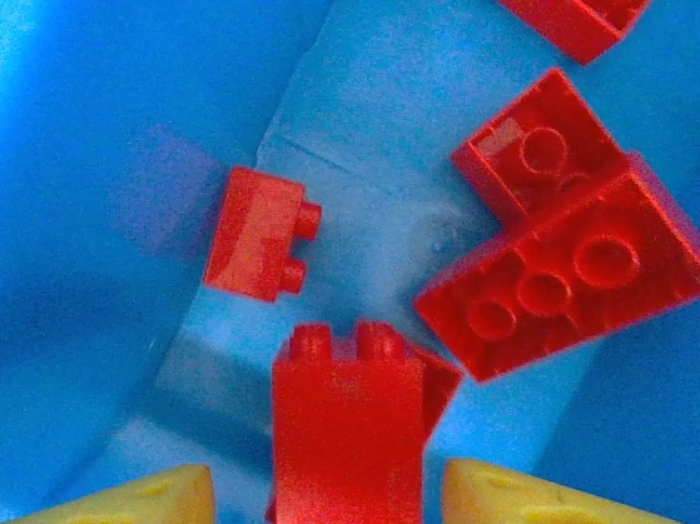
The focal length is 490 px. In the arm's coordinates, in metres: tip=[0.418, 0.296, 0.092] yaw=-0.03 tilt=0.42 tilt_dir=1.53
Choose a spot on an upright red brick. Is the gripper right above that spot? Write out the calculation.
Upright red brick: pixel (347, 443)
Going straight down, the gripper lands at: (328, 467)
Gap right in the image ≈ 0.004 m
Gap up in the image ≈ 0.005 m
Image right, in the arm's axes = (cos(yaw), sin(yaw)) = (cos(-0.03), sin(-0.03)) = (1.000, -0.030)
Image up, in the arm's axes = (-sin(yaw), cos(yaw)) = (0.030, 1.000)
Move = gap right × image right + gap up × image up = 0.004 × (1.000, -0.030) + 0.005 × (0.030, 1.000) = (0.004, 0.005) m
New position = tip + move = (0.418, 0.296) + (0.004, 0.005) = (0.422, 0.301) m
Distance to move = √(0.004² + 0.005²) = 0.006 m
Lined up (within 0.02 m)? 0.006 < 0.02, so yes
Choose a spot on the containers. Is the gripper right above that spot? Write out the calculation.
Containers: pixel (23, 188)
Going straight down, the gripper lands at: (328, 467)
Gap right in the image ≈ -0.035 m
Gap up in the image ≈ 0.050 m
Image right, in the arm's axes = (cos(yaw), sin(yaw)) = (cos(-0.03), sin(-0.03)) = (1.000, -0.030)
Image up, in the arm's axes = (-sin(yaw), cos(yaw)) = (0.030, 1.000)
Move = gap right × image right + gap up × image up = -0.035 × (1.000, -0.030) + 0.050 × (0.030, 1.000) = (-0.034, 0.051) m
New position = tip + move = (0.418, 0.296) + (-0.034, 0.051) = (0.384, 0.347) m
Distance to move = √((-0.034)² + 0.051²) = 0.061 m
Lined up (within 0.02 m)? 0.061 ≥ 0.02, so no
